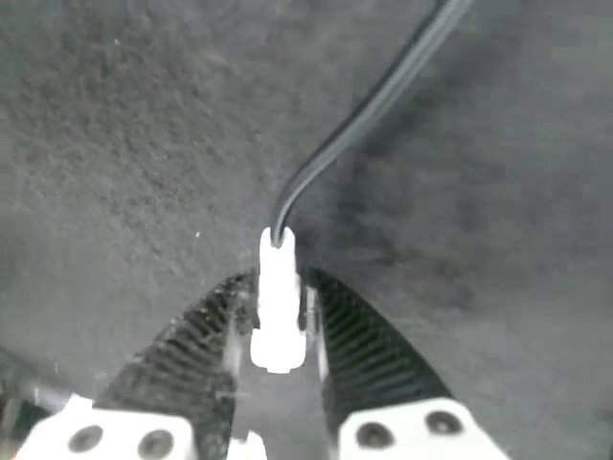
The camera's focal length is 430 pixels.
1. the depth at pixel 339,297, in centimetres? Digits only.
11.6
2. Work out how far the small white two-prong plug at 278,325 is from pixel 81,258. (Unit: centimetres) Digits only.
7.6
3. camera to the small white two-prong plug at 278,325 distance pls
(Unit: centimetres) Digits only.
12.3
4. Is pixel 34,257 nearer to the point the photo was taken from than pixel 91,48?
No.
5. how about pixel 81,258, is it farther than 20 centimetres from the camera
No.
6. i need the depth for pixel 277,69
(Unit: centimetres) Digits only.
8.5
